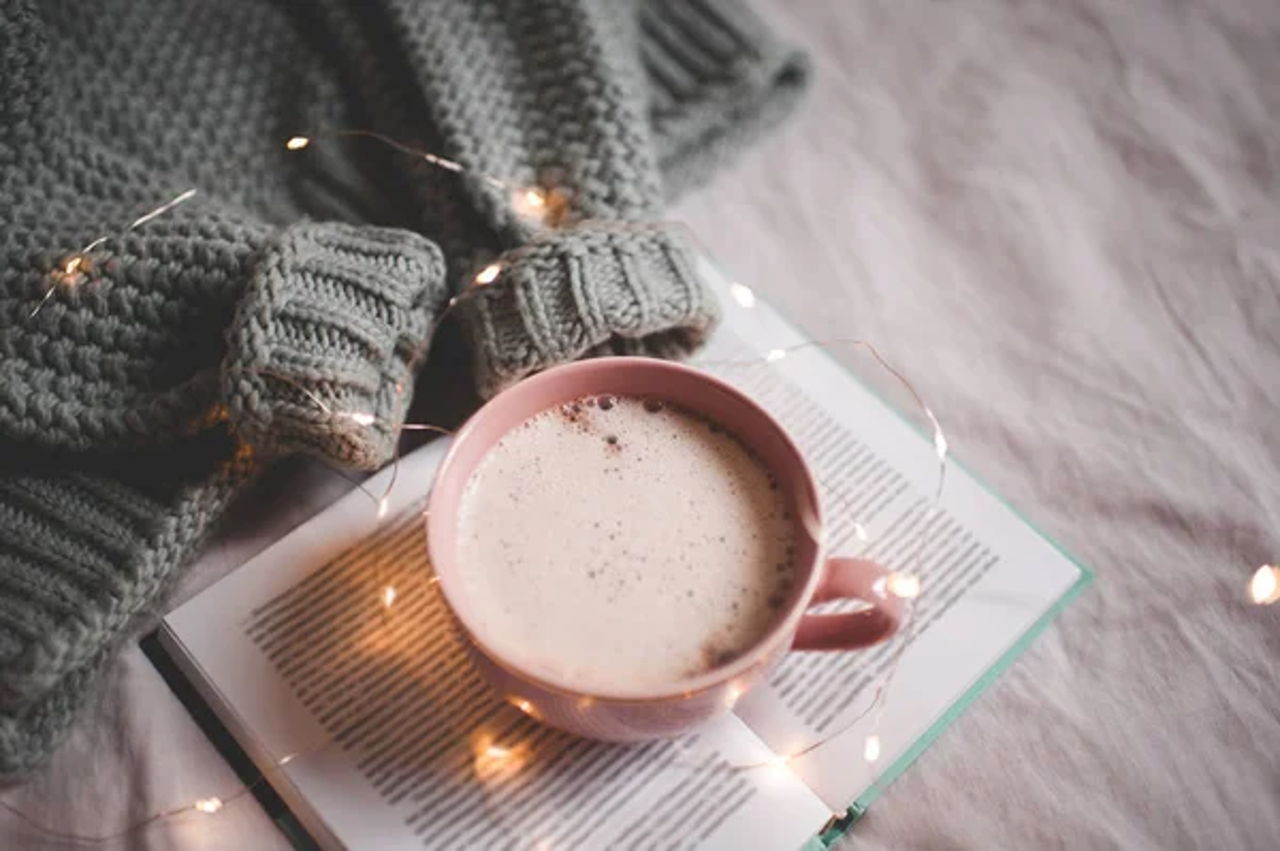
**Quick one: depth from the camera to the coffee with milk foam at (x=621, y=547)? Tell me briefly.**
It's roughly 478 mm from the lens.

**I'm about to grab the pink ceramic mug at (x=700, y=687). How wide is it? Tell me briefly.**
I'd estimate 107 mm.

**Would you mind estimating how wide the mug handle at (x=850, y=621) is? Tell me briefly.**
Around 34 mm across.

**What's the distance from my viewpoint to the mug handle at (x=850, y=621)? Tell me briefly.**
The camera is 474 mm from the mug handle at (x=850, y=621).

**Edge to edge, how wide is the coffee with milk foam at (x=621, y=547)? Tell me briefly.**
Around 96 mm across.

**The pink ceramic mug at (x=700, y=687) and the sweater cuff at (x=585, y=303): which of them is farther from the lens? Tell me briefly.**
The sweater cuff is deeper.

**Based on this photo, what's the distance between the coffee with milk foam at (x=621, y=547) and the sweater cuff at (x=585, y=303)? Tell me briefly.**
Roughly 87 mm.

